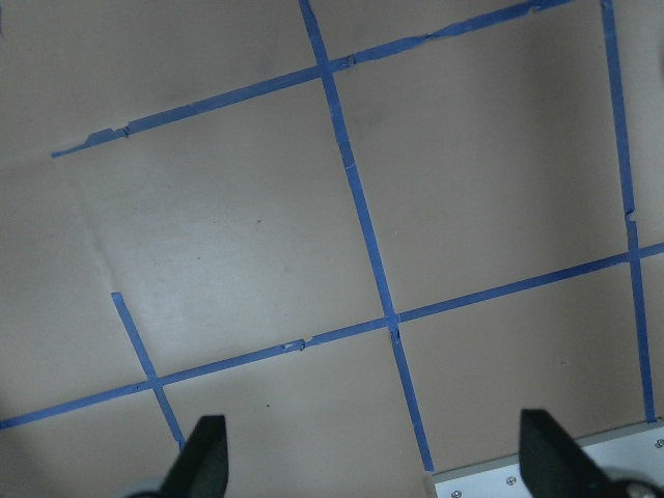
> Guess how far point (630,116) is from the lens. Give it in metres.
0.419 m.
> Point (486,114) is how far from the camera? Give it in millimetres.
416 mm.
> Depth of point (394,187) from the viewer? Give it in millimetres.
It's 432 mm away.
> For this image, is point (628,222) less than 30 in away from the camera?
yes
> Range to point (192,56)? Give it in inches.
It's about 15.6 in away.
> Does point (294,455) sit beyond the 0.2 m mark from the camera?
yes
